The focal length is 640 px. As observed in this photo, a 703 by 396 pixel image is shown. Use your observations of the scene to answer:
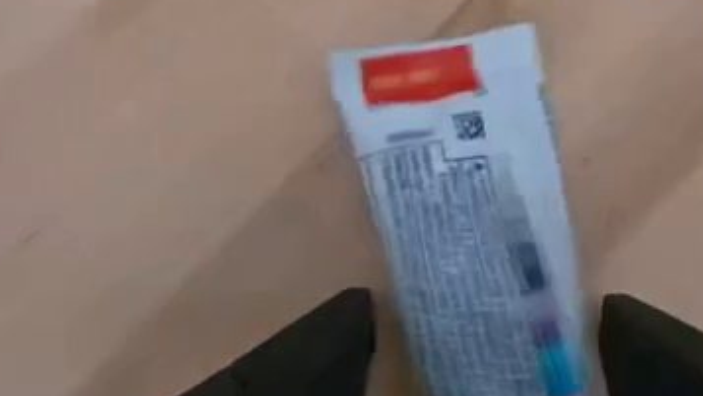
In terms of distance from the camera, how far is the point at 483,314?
9.6 cm

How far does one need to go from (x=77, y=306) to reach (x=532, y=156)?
78mm

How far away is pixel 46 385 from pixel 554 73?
9.9 cm

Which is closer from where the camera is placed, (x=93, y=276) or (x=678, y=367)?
(x=678, y=367)

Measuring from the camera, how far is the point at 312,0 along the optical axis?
0.112 meters

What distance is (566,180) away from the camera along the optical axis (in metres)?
0.106

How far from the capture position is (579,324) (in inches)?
3.85

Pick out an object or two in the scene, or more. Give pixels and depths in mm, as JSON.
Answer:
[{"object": "red label", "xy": [420, 75], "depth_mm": 101}]

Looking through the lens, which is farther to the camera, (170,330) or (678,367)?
(170,330)

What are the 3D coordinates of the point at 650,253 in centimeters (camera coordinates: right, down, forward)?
(5.1, 0.9, 10.4)

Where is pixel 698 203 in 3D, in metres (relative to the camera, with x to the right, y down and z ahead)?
(0.060, 0.001, 0.104)

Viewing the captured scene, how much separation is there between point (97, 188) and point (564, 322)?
0.079 meters

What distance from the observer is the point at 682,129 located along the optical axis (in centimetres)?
10.5

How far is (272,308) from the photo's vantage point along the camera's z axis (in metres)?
0.108

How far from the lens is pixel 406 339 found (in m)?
0.106

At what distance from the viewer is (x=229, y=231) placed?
0.359 ft

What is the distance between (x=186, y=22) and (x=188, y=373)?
0.192 feet
